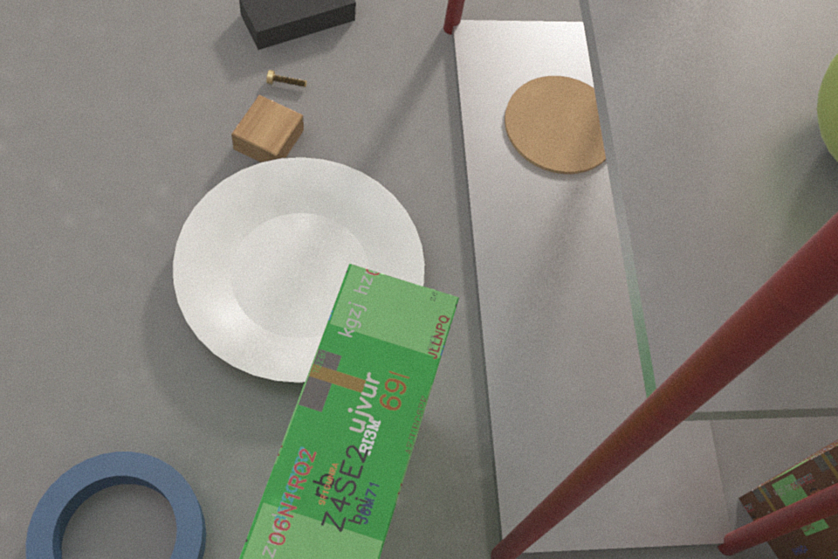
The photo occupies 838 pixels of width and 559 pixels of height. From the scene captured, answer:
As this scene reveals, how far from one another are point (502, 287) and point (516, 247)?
0.120 feet

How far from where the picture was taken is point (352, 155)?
2.472 ft

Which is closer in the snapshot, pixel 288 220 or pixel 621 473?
pixel 621 473

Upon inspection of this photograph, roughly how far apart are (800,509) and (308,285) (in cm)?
36.5

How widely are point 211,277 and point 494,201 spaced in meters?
0.226

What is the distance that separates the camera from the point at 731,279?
363 millimetres

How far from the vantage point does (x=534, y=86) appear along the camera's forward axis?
2.565ft

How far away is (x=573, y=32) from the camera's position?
2.677 feet

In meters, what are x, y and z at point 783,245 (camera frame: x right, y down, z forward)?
(0.145, -0.013, 0.372)

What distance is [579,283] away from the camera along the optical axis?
711 mm

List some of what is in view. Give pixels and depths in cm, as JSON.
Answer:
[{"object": "bolt", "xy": [284, 79], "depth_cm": 76.9}, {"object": "coaster", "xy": [556, 125], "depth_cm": 76.7}]

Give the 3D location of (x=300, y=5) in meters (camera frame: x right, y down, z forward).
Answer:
(-0.099, -0.230, 0.784)

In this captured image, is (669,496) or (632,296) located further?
(669,496)

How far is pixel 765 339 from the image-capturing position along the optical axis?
0.830ft

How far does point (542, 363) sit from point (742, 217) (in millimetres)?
319

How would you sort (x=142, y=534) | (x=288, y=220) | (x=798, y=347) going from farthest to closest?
1. (x=288, y=220)
2. (x=142, y=534)
3. (x=798, y=347)

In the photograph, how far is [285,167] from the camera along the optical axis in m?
0.720

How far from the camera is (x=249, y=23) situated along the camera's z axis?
2.565 feet
